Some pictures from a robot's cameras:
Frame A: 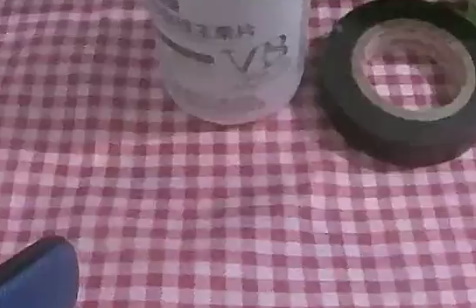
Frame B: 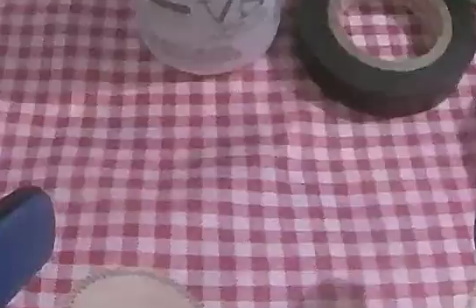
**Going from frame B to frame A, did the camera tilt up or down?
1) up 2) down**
1) up

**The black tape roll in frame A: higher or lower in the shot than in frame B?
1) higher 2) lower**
2) lower

